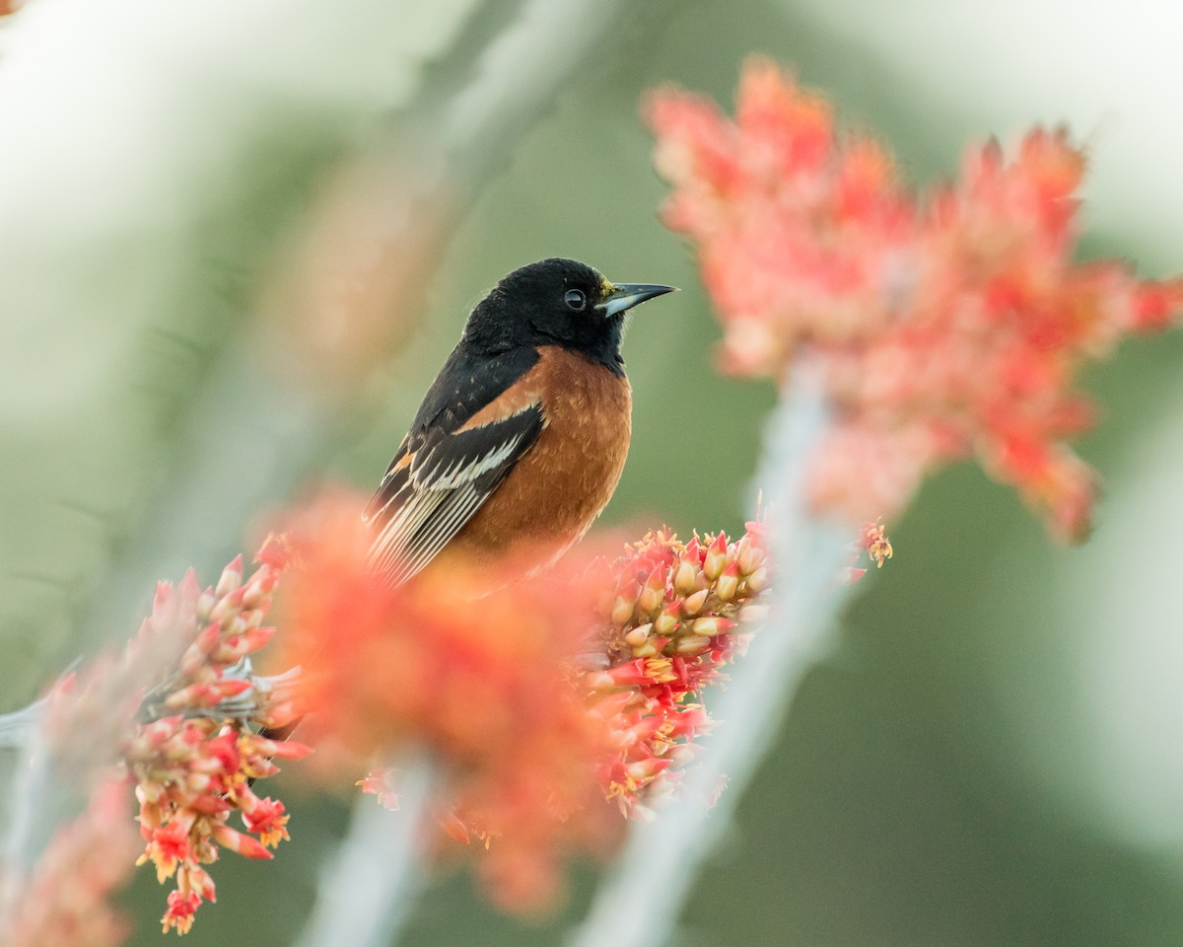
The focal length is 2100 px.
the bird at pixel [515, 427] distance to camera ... 16 inches
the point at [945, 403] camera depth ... 8 inches
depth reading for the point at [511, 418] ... 16 inches
